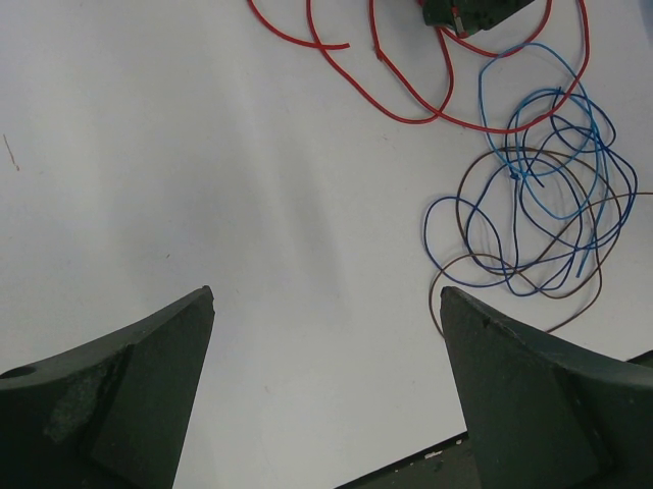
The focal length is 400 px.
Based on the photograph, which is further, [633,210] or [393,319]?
[633,210]

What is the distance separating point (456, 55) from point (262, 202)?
202 millimetres

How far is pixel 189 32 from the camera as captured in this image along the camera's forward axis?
288 millimetres

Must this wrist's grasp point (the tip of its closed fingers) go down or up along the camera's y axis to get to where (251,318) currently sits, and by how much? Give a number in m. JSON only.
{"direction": "down", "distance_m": 0.035}

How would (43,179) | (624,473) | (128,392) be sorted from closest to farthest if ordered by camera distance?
(624,473) → (128,392) → (43,179)

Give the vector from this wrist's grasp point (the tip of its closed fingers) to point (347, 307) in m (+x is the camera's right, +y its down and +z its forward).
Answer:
(0.016, 0.029, 0.164)

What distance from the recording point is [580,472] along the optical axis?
7.0 cm

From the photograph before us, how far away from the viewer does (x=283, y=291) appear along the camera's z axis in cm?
30.3

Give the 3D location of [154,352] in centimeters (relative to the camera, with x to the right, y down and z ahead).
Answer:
(-4.4, 2.6, 9.9)

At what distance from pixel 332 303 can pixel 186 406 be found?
195mm

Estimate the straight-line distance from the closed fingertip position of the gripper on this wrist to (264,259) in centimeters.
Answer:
15.9

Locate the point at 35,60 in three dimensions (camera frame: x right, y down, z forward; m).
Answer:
(-0.201, -0.128, 0.269)

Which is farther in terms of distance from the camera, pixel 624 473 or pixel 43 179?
pixel 43 179

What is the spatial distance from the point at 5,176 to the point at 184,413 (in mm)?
249

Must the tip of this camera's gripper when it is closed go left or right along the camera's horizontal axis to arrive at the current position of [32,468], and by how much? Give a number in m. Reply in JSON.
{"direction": "left", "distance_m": 0.045}

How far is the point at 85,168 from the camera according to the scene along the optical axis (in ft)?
0.91

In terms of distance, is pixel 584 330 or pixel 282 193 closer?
pixel 282 193

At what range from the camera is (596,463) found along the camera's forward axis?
0.07m

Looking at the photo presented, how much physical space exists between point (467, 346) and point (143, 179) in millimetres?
252

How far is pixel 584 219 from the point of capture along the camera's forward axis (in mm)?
353

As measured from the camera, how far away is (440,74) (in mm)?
327

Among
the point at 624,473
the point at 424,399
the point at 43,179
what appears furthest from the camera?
the point at 424,399

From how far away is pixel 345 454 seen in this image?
315 millimetres

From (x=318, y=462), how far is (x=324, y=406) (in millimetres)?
44

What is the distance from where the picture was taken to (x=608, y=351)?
361 millimetres

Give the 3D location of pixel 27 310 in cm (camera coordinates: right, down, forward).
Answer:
(-20.7, 4.3, 26.9)

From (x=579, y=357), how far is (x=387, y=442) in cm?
27.5
